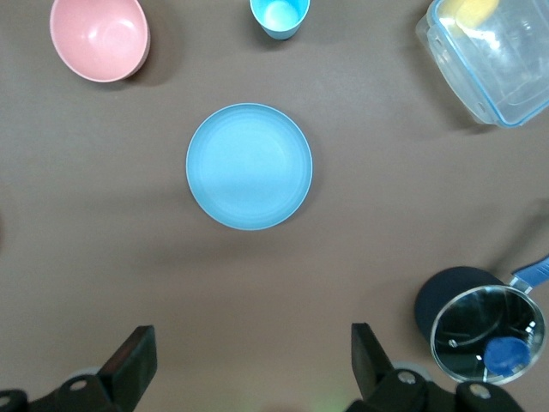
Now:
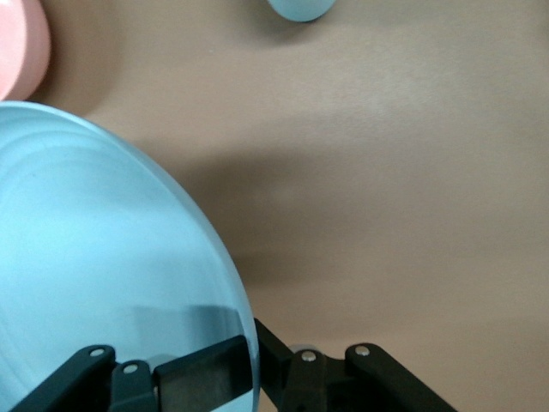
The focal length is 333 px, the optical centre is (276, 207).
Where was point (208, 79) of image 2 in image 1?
[230, 67]
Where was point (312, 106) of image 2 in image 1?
[285, 83]
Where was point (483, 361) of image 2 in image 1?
[377, 229]
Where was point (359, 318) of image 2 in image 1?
[309, 203]
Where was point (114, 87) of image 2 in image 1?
[178, 69]
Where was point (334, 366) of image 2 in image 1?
on the gripper
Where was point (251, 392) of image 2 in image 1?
on the gripper
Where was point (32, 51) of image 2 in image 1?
[144, 48]
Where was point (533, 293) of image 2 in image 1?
[401, 189]
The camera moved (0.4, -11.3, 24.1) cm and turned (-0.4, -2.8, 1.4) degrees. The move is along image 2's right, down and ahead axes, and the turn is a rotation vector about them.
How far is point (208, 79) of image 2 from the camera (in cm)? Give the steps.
Same point in image 1: (230, 67)
Lens distortion: small
With the camera's turn undone = (230, 67) rotated by (0.4, 2.8, -1.4) degrees = (243, 66)
Parallax in x = 243 - 208 = 35 px
Pixels from centre = 243 - 276 = -33 px
Depth = (focal length * move right - pixels from centre * move ahead) / parallax = (333 * 0.4 - (-33) * 24.1) / 35 = (133.2 - (-795.3)) / 35 = 928.5 / 35 = 26.5 cm
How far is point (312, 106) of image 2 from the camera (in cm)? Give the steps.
Same point in image 1: (285, 83)
Lens distortion: small
With the camera's turn undone = (285, 83) rotated by (0.4, 2.8, -1.4) degrees = (298, 80)
Parallax in y = 80 - 106 = -26 px
Pixels from centre = 80 - 207 = -127 px
Depth = (focal length * move down - pixels from centre * move ahead) / parallax = (333 * (-11.3) - (-127) * 24.1) / (-26) = (-3762.9 - (-3060.7)) / (-26) = -702.2 / (-26) = 27.0 cm
